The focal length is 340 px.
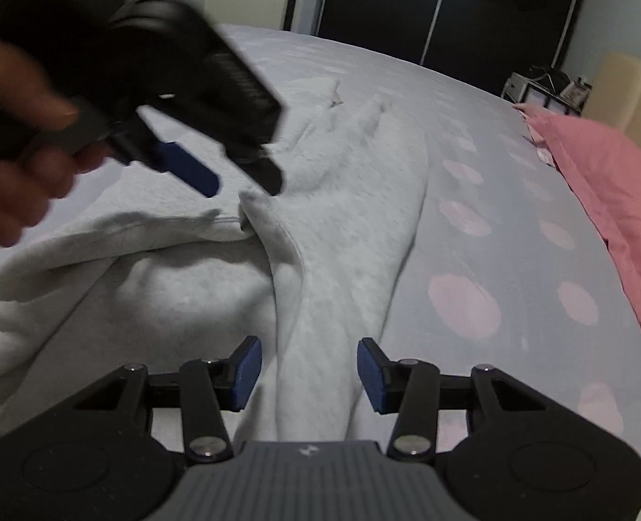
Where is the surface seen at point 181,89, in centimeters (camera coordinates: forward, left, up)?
(12.2, 5.6, 7.0)

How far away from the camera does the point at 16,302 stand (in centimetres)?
16.2

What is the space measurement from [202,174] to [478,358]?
0.241 m

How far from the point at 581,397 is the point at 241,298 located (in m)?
0.302

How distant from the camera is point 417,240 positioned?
13.16 inches

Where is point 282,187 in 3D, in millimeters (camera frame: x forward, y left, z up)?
(196, 22, 42)

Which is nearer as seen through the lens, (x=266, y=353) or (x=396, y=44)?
(x=266, y=353)

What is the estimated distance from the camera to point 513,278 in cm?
32.4

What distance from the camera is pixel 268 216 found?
24.4cm

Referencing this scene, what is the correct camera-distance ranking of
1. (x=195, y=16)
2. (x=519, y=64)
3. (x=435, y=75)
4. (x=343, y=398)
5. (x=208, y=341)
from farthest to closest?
(x=519, y=64) → (x=435, y=75) → (x=208, y=341) → (x=343, y=398) → (x=195, y=16)

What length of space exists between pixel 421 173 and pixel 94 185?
1.187 feet

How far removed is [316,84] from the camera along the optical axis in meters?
0.476

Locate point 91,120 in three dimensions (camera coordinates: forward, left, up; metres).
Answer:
(0.116, 0.096, 0.060)

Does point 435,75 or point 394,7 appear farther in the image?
point 394,7

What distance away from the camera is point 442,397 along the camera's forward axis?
8.7 centimetres

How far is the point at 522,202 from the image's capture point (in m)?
0.476

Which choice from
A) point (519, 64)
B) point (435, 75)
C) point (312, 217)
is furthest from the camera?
point (519, 64)

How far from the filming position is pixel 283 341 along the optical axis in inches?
7.42

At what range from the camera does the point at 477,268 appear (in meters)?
0.323

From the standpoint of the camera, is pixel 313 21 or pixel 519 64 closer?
pixel 519 64

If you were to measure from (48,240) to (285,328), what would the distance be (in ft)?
0.542

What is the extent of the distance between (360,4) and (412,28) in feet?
1.312

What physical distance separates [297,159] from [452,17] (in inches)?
91.94
